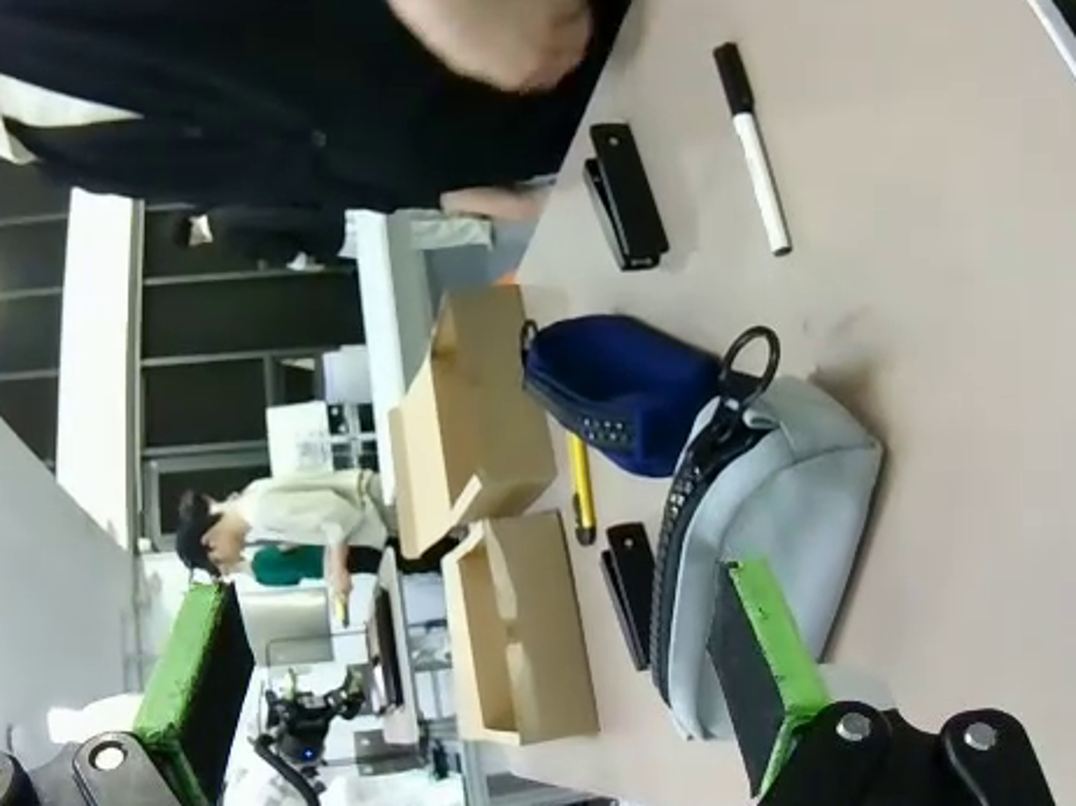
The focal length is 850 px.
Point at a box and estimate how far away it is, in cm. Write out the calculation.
Location: (522, 672)
Edge pixels: (499, 521), (530, 740)
Size in pixels = √((530 − 499)² + (740 − 521)²) = 221 px
True size ≈ 23.0 cm
Depth = focal length × true size ÷ size in pixels = 850 × 23.0 ÷ 221 = 88.5 cm
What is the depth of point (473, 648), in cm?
100.1
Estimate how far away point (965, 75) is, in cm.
29.4
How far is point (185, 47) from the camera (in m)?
0.645
